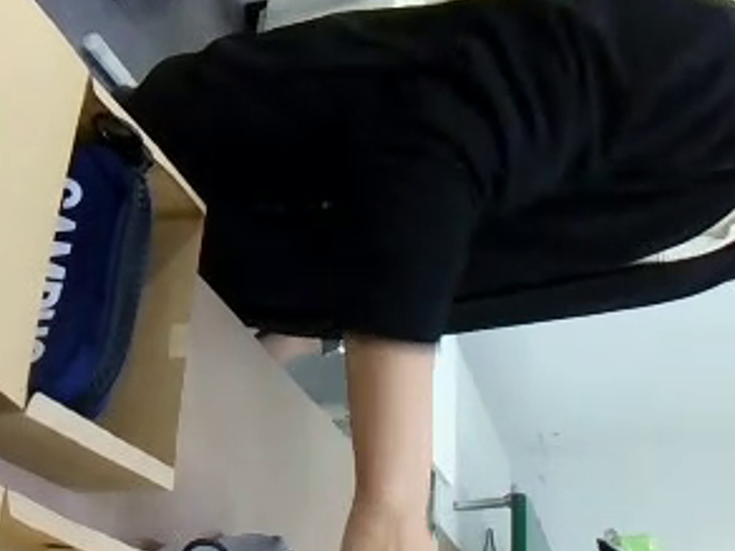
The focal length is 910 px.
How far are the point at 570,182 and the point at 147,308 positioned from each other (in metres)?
0.393

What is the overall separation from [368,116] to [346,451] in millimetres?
609

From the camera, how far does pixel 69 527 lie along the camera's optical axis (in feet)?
1.688

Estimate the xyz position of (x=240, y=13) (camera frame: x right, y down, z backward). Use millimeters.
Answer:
(-465, -990, -3325)

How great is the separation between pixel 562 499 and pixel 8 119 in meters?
3.581

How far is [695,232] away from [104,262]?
560 millimetres

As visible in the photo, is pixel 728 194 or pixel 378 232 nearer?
pixel 378 232

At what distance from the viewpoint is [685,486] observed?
360.0 cm

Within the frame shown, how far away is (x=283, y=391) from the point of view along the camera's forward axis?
3.483ft

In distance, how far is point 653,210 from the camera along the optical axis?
844 millimetres

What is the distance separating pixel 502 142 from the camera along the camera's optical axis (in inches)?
29.89

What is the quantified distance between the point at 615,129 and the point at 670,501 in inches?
124.87

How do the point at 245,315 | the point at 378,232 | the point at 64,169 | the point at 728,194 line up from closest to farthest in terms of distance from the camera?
the point at 64,169
the point at 378,232
the point at 728,194
the point at 245,315

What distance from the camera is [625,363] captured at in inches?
140.45

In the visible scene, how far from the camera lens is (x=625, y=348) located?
352.1cm

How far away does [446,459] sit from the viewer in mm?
1843

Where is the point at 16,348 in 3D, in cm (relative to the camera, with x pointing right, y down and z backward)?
(-19.8, 4.0, -48.9)

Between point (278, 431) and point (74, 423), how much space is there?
1.724ft

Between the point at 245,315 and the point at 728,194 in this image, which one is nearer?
the point at 728,194

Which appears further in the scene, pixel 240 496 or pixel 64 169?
pixel 240 496

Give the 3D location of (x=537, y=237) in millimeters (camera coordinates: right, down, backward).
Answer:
(163, -37, -869)

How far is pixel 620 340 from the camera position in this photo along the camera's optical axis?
3503mm

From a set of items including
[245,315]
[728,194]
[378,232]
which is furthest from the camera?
[245,315]
